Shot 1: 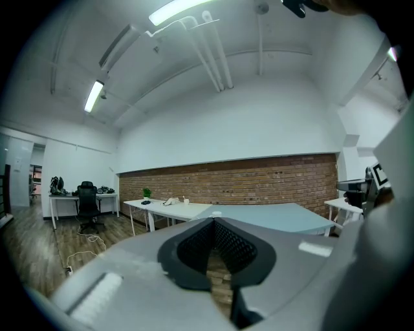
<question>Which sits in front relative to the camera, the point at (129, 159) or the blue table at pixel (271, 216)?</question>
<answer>It looks like the blue table at pixel (271, 216) is nearer.</answer>
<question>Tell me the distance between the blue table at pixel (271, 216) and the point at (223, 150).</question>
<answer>Roughly 0.97 m in a straight line.</answer>
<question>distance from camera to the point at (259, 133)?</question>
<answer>Maybe 1.16 m.</answer>
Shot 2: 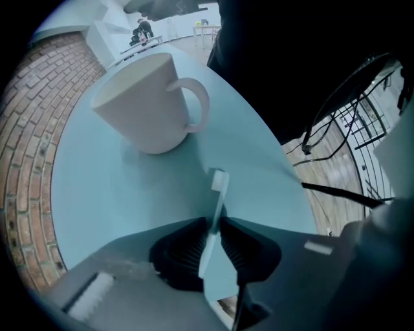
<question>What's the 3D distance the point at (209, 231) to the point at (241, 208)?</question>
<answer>approx 0.04 m</answer>
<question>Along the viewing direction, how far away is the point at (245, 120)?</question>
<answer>I'd estimate 0.12 m.</answer>
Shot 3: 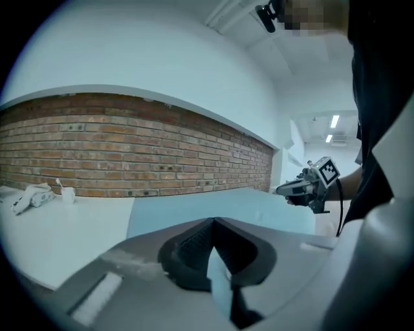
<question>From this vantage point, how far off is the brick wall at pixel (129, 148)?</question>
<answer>I'd estimate 0.49 m.</answer>
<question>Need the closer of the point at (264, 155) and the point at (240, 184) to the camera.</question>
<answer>Should be the point at (240, 184).</answer>
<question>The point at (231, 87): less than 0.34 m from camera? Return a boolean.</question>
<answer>False</answer>
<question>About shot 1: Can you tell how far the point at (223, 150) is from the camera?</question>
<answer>The depth is 1.31 m.</answer>
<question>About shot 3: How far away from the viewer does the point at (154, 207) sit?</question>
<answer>I'd say 0.46 m.</answer>
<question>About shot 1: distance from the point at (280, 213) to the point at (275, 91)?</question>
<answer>Just about 1.71 m.</answer>
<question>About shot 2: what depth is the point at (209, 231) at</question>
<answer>About 0.10 m.</answer>
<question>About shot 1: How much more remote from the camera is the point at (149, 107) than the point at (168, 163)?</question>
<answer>The gap is 0.34 m.</answer>
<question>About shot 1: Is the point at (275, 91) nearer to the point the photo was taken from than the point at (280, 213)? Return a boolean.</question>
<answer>False</answer>
